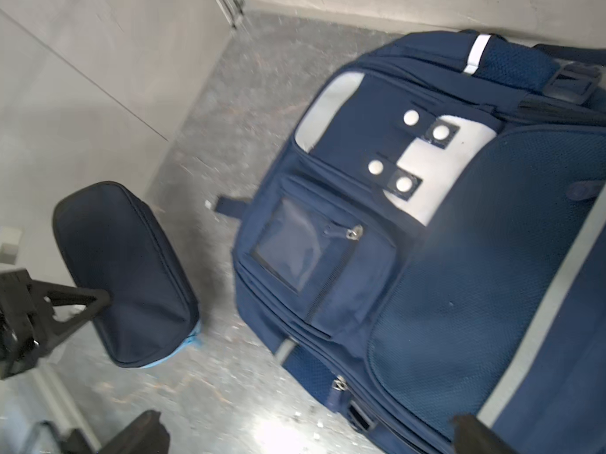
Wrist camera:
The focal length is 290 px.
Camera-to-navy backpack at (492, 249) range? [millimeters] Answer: ~218 mm.
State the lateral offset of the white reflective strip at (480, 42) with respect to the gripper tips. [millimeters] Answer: Right: 164 mm.
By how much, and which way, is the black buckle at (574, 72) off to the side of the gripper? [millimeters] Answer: Right: 227 mm.
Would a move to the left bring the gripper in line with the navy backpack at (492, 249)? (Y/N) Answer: N.
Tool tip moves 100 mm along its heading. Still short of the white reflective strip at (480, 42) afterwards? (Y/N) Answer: Y.
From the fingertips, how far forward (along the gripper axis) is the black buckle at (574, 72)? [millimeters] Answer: ~240 mm.
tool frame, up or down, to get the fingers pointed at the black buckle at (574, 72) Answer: Up.
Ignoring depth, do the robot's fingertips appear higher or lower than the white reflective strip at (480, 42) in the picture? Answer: Lower.
